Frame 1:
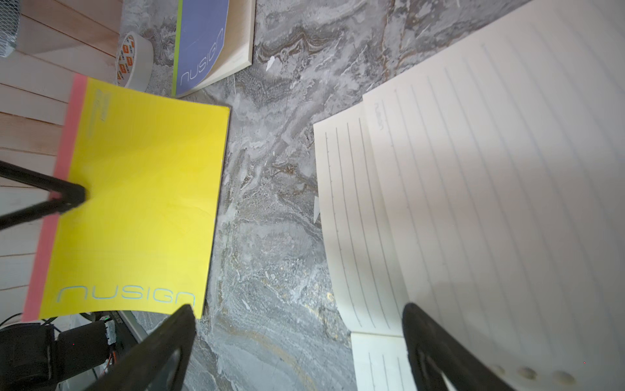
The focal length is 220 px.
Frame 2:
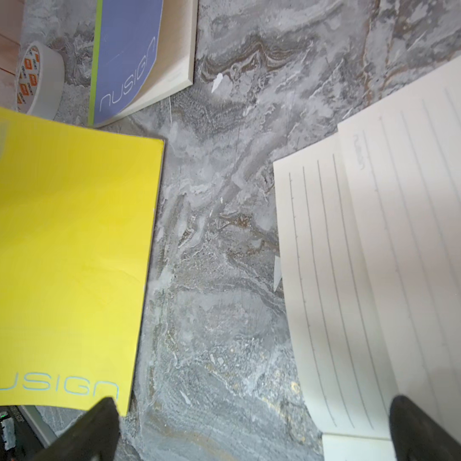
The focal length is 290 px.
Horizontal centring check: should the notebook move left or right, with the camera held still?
Right
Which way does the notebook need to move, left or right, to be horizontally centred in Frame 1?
Right
